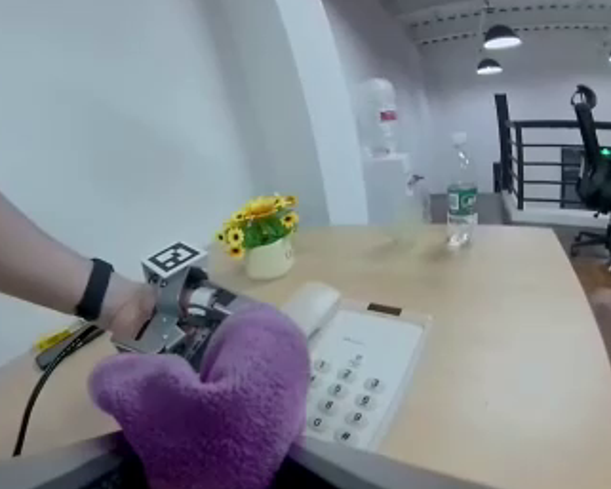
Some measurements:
The distance separating the keypad at (351, 370) and the cloth at (217, 421) is roughly 23.4 centimetres.
The distance between the lens and the surface at (330, 221) is 134.8 centimetres.
The distance between the lens and the cloth at (217, 421) is 6.6 centimetres.
Looking at the keypad at (351, 370) and the surface at (58, 366), the camera sits closer to the keypad at (351, 370).
Between the surface at (339, 162) and the surface at (219, 311), the lens is nearest to the surface at (219, 311).
Comparing how far the surface at (341, 145) and the surface at (248, 103) are from the camera, the nearer is the surface at (248, 103).
The direct distance between the surface at (341, 145) and the surface at (248, 103) works out to 49.5 centimetres.
